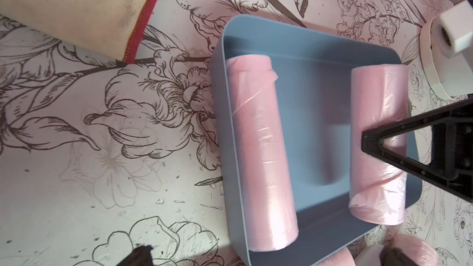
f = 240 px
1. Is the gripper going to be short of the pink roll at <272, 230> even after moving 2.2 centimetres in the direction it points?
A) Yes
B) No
A
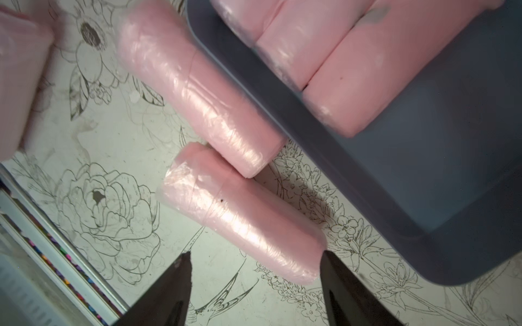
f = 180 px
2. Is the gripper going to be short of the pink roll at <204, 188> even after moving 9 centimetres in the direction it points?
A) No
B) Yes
A
